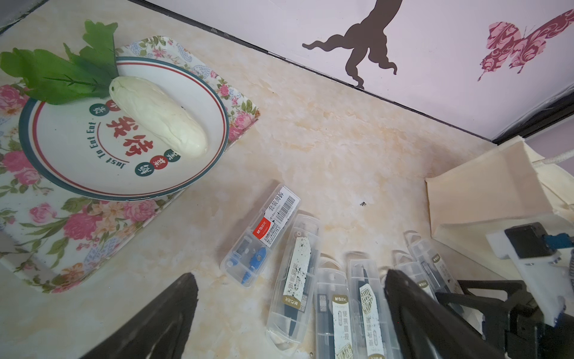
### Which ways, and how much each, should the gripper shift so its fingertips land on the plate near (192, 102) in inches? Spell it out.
Five inches left / two inches up / nine inches forward

